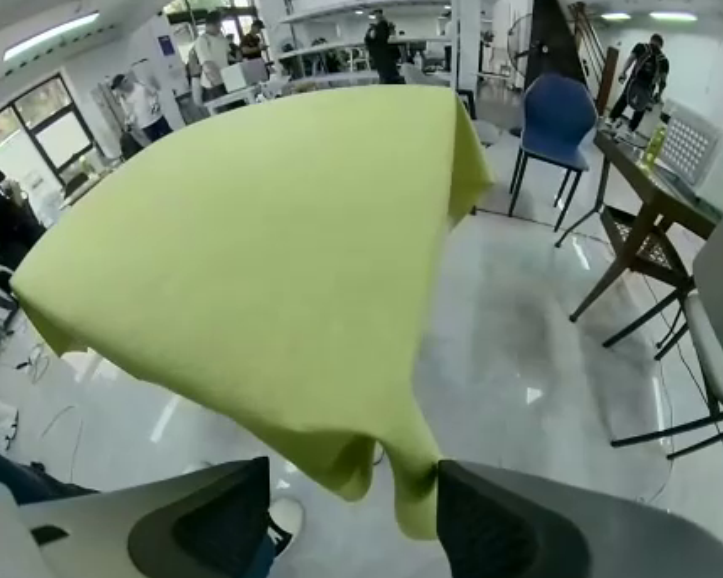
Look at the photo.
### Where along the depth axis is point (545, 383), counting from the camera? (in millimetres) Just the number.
1132

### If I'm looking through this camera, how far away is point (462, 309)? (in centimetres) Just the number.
148.5

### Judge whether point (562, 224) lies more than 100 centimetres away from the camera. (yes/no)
yes

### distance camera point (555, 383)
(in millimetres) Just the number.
1123

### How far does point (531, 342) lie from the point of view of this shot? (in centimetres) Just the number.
129.5

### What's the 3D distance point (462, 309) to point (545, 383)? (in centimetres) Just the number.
61.1

